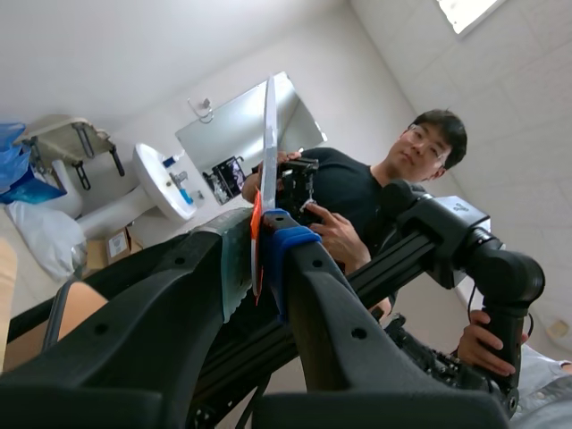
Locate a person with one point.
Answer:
(357,191)

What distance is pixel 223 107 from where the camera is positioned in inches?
96.26

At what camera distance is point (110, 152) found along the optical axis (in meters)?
2.271

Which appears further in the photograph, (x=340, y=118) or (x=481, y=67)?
(x=340, y=118)

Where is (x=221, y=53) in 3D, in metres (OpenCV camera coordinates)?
(-0.429, -0.971, 2.121)

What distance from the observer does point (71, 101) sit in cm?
176.8

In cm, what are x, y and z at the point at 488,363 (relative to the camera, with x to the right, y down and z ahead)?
(33.2, 25.5, 58.2)

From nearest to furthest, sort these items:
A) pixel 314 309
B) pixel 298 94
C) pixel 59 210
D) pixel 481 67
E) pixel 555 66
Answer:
1. pixel 314 309
2. pixel 555 66
3. pixel 481 67
4. pixel 59 210
5. pixel 298 94

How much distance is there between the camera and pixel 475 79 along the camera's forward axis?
176.8 cm

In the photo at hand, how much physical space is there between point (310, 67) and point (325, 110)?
310 millimetres

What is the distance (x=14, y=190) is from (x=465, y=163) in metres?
2.533

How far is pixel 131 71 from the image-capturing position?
5.968ft

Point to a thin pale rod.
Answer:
(269,134)

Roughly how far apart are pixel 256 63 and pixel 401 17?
957 millimetres

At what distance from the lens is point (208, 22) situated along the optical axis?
1.773 meters

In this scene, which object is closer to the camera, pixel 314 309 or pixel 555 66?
pixel 314 309

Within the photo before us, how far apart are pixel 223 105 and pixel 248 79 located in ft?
0.789

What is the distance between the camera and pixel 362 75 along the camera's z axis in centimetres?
243.7

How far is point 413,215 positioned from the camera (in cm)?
74.7
